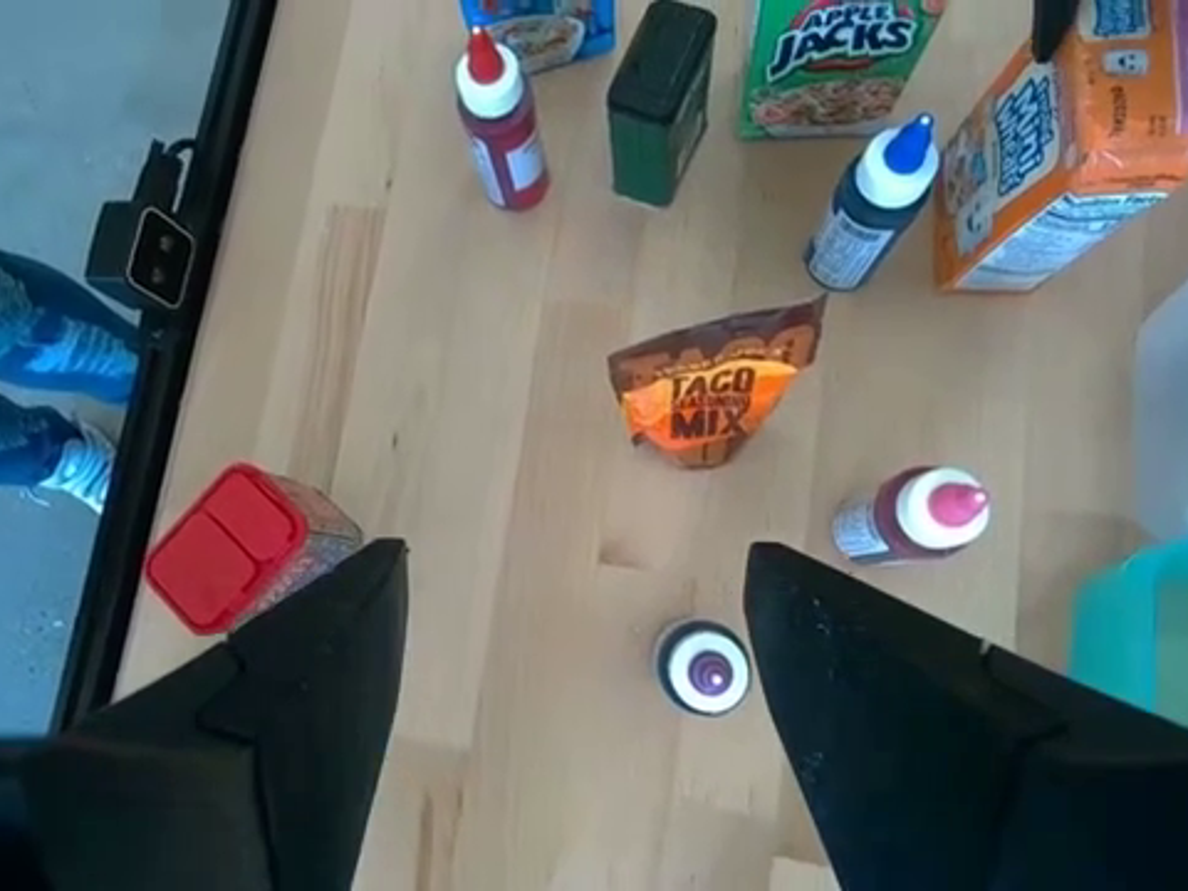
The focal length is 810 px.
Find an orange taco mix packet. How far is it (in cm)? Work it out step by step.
Position in the image: (711, 382)
Edge pixels: (625, 417), (802, 370)
Size in the image = sqrt((802 - 625)^2 + (417 - 370)^2) = 183 px
True size ≈ 7.3 cm
Distance from the camera = focal length * true size / size in the image = 810 * 7.3 / 183 = 32.3 cm
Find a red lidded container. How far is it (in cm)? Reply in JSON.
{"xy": [228, 550], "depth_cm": 33.1}
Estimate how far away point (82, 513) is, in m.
1.363
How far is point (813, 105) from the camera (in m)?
0.388
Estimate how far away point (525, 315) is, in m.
0.418
